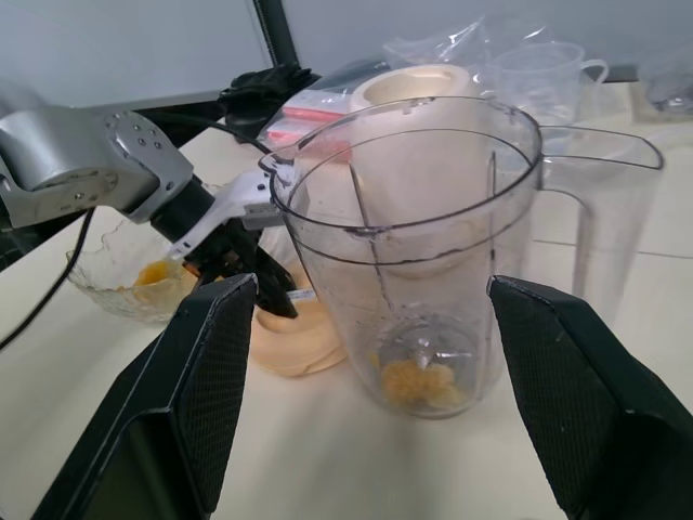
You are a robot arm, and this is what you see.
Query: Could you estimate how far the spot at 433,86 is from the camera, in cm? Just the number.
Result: 38.0
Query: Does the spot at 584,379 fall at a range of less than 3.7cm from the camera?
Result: no
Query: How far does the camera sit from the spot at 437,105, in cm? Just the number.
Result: 24.5
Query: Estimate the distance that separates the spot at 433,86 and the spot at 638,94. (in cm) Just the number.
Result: 34.7
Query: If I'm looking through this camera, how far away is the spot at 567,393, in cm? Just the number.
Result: 6.8
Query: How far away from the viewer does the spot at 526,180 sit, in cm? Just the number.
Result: 15.8
